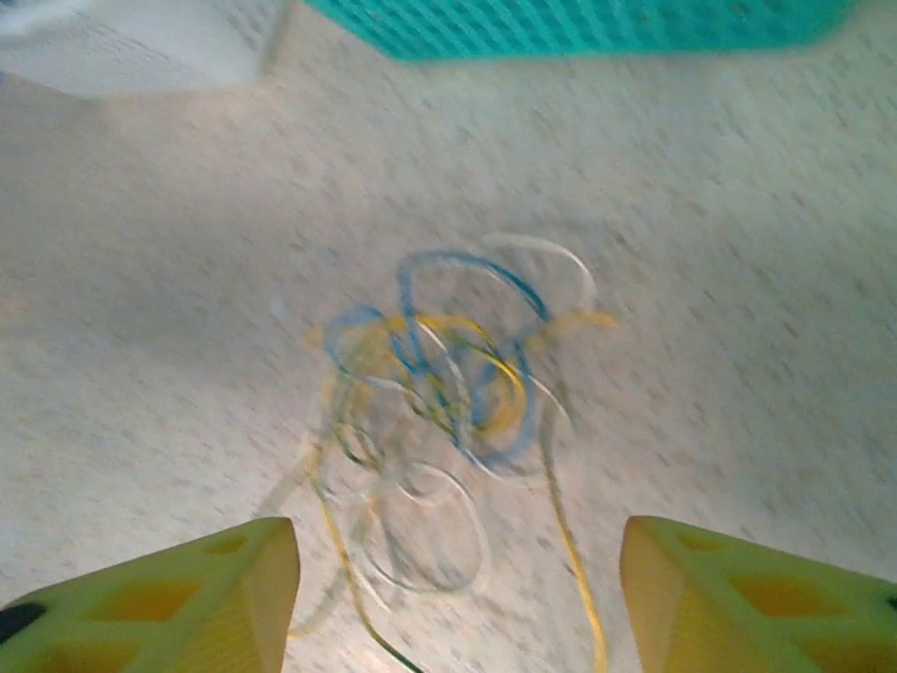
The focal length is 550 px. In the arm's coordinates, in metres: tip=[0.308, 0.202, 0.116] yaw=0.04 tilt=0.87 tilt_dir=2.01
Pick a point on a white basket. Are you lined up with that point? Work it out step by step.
White basket: at (79, 48)
Where the gripper would land if lowered vertically: (589, 534)
Error right in the image ~ -0.232 m
Error up in the image ~ 0.245 m
Image right, in the arm's axes = (cos(yaw), sin(yaw)) = (cos(0.04), sin(0.04)) = (0.999, 0.040)
Image up, in the arm's axes = (-sin(yaw), cos(yaw)) = (-0.040, 0.999)
Move = error right * image right + error up * image up = -0.232 * (0.999, 0.040) + 0.245 * (-0.040, 0.999) = (-0.242, 0.235) m
Target = tip + move = (0.308, 0.202) + (-0.242, 0.235) = (0.066, 0.437) m
Distance to move = sqrt((-0.242)**2 + 0.235**2) = 0.337 m
Lined up (within 0.02 m)? 0.337 >= 0.02, so no
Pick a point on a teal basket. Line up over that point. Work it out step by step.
Teal basket: at (409, 28)
Where the gripper would land if lowered vertically: (589, 534)
Error right in the image ~ -0.049 m
Error up in the image ~ 0.202 m
Image right, in the arm's axes = (cos(yaw), sin(yaw)) = (cos(0.04), sin(0.04)) = (0.999, 0.040)
Image up, in the arm's axes = (-sin(yaw), cos(yaw)) = (-0.040, 0.999)
Move = error right * image right + error up * image up = -0.049 * (0.999, 0.040) + 0.202 * (-0.040, 0.999) = (-0.057, 0.200) m
Target = tip + move = (0.308, 0.202) + (-0.057, 0.200) = (0.251, 0.402) m
Distance to move = sqrt((-0.057)**2 + 0.200**2) = 0.208 m
Lined up before moving (within 0.02 m)? 0.208 >= 0.02, so no
